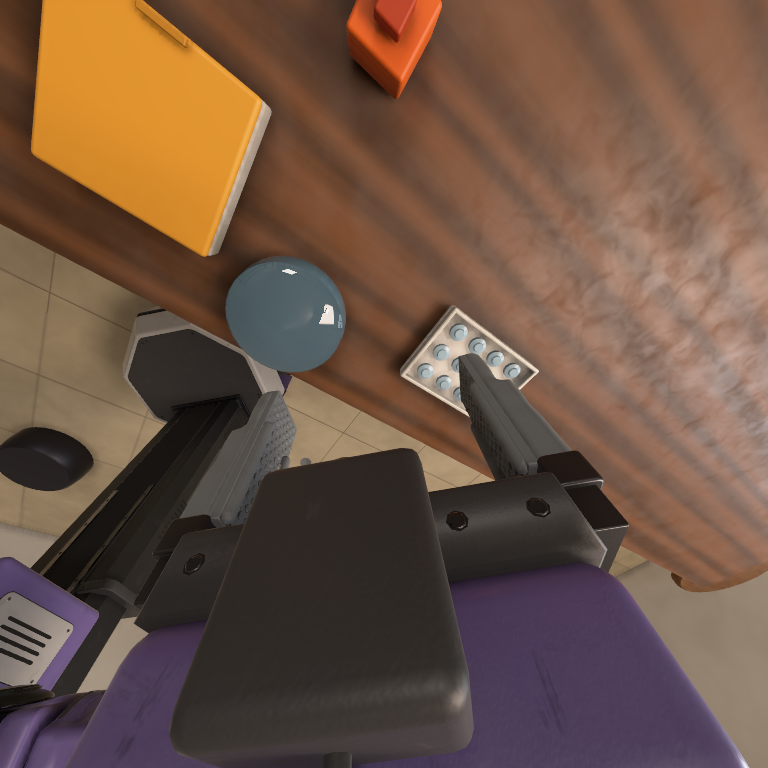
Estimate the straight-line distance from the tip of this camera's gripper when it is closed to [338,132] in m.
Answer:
0.235

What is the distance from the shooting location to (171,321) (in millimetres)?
870

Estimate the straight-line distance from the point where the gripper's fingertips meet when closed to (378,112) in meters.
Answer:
0.242

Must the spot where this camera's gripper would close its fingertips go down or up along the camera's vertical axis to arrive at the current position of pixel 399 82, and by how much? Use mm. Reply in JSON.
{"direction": "up", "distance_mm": 216}

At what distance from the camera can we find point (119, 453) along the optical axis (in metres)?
1.415

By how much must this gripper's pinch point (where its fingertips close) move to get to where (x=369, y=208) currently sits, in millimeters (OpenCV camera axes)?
(-8, -171, 114)

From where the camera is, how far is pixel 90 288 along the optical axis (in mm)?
1021

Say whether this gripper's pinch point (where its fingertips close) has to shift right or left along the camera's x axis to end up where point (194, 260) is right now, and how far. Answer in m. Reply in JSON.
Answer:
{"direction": "left", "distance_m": 0.182}

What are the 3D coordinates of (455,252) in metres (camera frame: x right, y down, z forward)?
(0.073, -0.134, 0.295)

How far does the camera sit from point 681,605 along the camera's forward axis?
6.454 ft

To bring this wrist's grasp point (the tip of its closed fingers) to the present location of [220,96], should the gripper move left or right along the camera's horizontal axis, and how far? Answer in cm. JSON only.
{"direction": "left", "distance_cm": 11.1}

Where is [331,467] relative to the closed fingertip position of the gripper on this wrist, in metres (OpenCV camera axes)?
(-0.004, 0.010, -0.104)

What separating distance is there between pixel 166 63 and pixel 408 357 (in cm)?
30.2

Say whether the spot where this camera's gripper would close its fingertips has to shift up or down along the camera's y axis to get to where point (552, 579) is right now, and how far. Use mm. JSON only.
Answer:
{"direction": "down", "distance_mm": 29}

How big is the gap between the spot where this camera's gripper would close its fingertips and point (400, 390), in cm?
22.2

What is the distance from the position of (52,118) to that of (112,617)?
2.318 feet

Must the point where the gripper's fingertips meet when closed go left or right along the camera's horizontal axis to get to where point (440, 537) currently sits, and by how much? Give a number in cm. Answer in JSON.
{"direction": "right", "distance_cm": 1.8}

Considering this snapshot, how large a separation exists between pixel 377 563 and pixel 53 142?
0.364 metres

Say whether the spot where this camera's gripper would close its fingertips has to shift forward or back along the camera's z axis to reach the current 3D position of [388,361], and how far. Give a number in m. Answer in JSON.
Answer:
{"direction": "forward", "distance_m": 0.198}

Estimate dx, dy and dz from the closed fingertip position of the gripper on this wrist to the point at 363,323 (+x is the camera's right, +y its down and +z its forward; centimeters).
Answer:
(-1.7, -7.5, 17.1)
